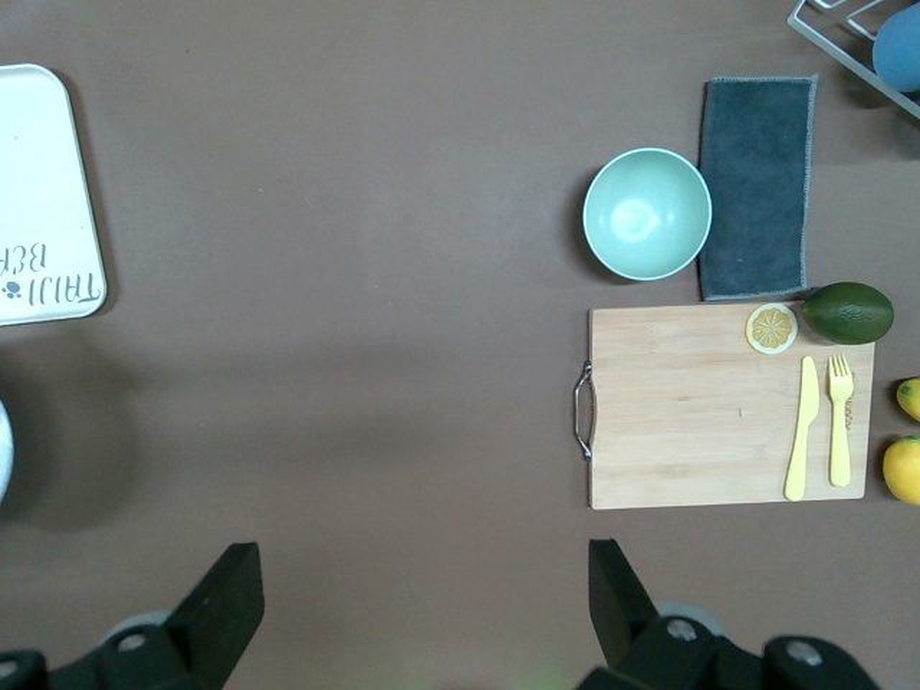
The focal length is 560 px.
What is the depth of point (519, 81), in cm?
59.3
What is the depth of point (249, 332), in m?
0.63
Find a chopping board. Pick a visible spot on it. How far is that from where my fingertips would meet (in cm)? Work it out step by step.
Where the fingertips would meet: at (426, 549), depth ~ 16.4 cm
Chopping board: at (695, 408), depth ~ 63.9 cm
Ahead = object depth - fingertip depth = 63.9 - 16.4 = 47.5 cm
Right of the fingertips ~ 27.8 cm
Down from the fingertips ~ 1.1 cm
Distance = sqrt(ahead**2 + right**2 + down**2) = sqrt(47.5**2 + 27.8**2 + 1.1**2) = 55.0 cm
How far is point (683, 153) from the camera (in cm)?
60.7
